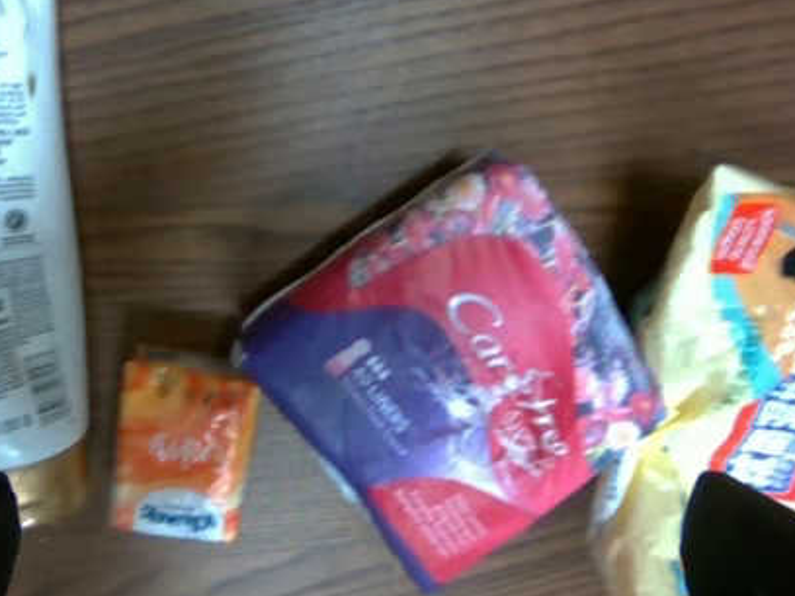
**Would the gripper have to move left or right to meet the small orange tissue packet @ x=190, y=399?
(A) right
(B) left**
B

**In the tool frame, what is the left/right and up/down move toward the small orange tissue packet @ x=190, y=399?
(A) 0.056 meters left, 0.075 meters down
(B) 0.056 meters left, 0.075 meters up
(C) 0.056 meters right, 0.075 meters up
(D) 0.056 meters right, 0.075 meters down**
A

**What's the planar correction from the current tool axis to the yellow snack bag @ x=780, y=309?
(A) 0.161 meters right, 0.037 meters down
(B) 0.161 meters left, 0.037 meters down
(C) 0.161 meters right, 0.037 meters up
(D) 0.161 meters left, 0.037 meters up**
A

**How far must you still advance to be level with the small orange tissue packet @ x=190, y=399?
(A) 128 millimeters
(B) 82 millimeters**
A

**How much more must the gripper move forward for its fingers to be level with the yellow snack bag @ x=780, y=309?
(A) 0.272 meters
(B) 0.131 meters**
B

